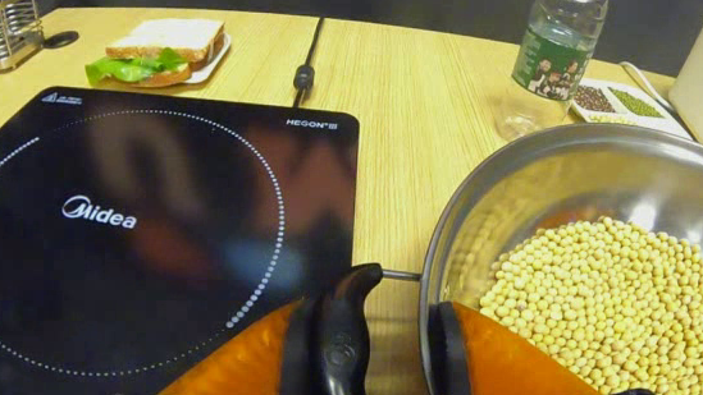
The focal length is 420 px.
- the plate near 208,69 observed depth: 15.6 inches
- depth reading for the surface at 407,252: 10.1 inches
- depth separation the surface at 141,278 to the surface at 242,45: 10.9 inches
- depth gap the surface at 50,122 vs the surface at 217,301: 2.7 inches
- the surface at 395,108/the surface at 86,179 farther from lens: The surface at 395,108
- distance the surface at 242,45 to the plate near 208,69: 3.4 inches
